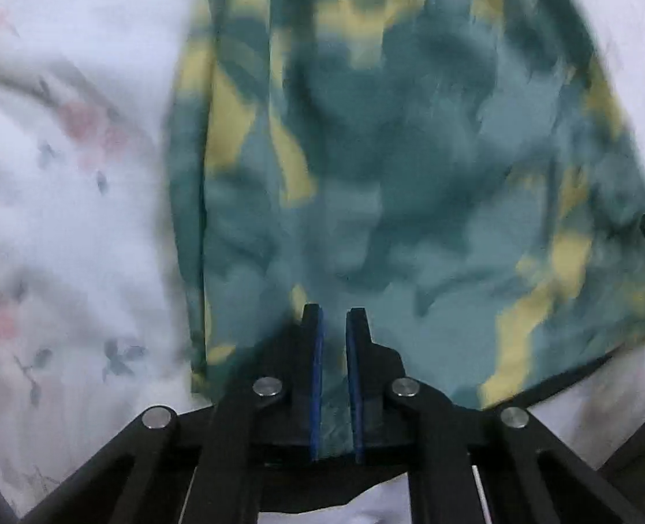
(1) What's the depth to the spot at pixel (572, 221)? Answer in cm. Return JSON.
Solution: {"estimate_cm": 15.2}
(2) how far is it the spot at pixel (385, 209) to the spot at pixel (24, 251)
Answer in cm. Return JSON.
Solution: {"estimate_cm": 14.2}
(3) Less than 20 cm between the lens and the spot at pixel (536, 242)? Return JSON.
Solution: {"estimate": true}
